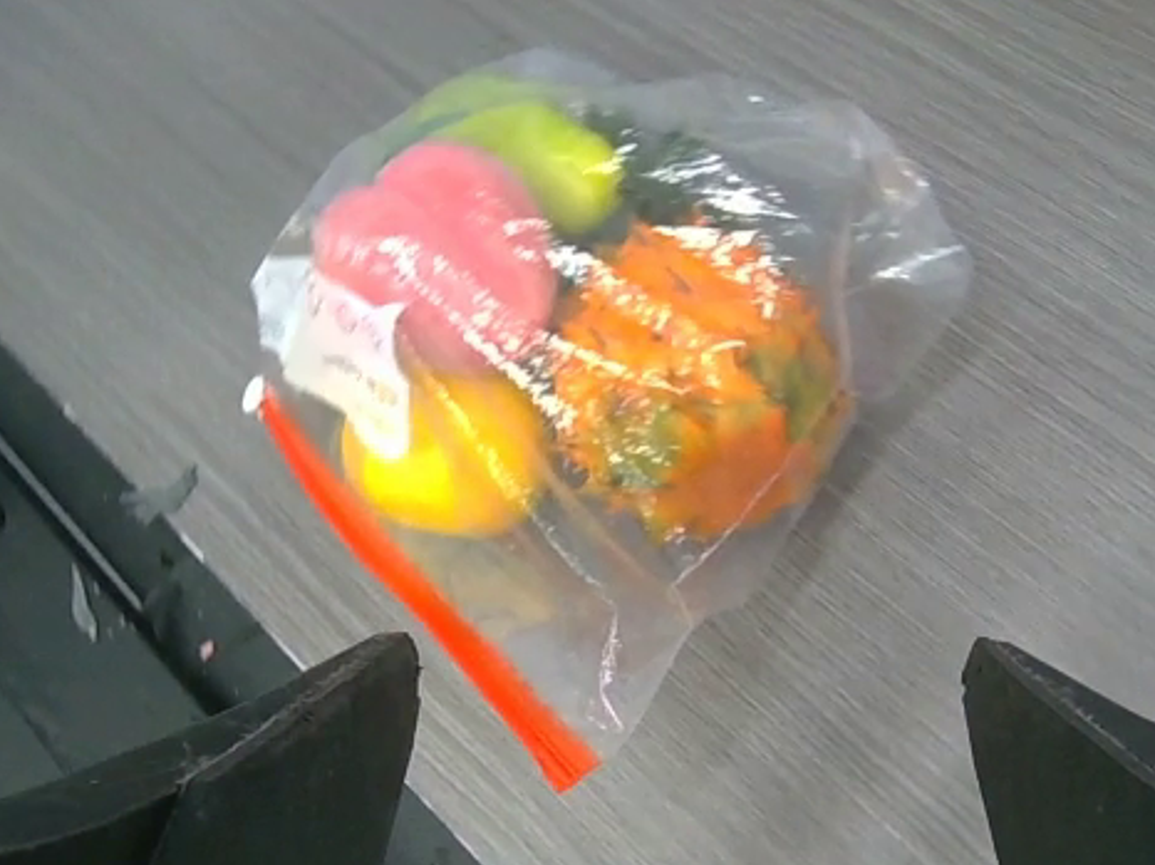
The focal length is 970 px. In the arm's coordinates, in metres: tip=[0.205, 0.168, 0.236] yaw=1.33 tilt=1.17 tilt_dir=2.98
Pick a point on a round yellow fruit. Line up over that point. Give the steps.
Round yellow fruit: at (467, 479)
Going straight down, the gripper lands at: (800, 761)
Gap right in the image ≈ -0.089 m
Gap up in the image ≈ 0.075 m
Image right, in the arm's axes = (cos(yaw), sin(yaw)) = (cos(1.33), sin(1.33)) = (0.238, 0.971)
Image up, in the arm's axes = (-sin(yaw), cos(yaw)) = (-0.971, 0.238)
Move = gap right * image right + gap up * image up = -0.089 * (0.238, 0.971) + 0.075 * (-0.971, 0.238) = (-0.094, -0.069) m
New position = tip + move = (0.205, 0.168) + (-0.094, -0.069) = (0.111, 0.099) m
Distance to move = sqrt((-0.094)^2 + (-0.069)^2) = 0.117 m
Already lined up (within 0.02 m)? 0.117 >= 0.02, so no
